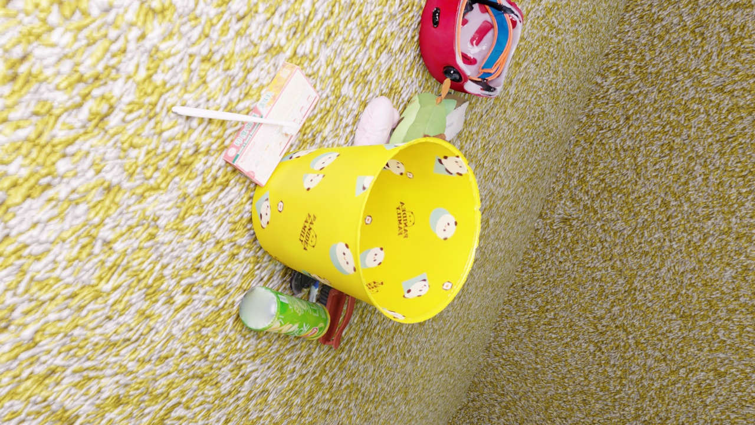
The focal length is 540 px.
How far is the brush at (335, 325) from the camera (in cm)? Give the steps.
Edges: (343, 292), (329, 344)
Physical size across the view ≈ 11.2 cm
Apparent size = √((343 − 329)² + (344 − 292)²) = 54 px
Depth = focal length × physical size / apparent size = 540 × 11.2 / 54 = 112.0 cm
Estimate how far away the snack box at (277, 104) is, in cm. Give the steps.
Edges: (304, 73), (241, 172)
Physical size across the view ≈ 15.9 cm
Apparent size = √((304 − 241)² + (172 − 73)²) = 117 px
Depth = focal length × physical size / apparent size = 540 × 15.9 / 117 = 73.4 cm
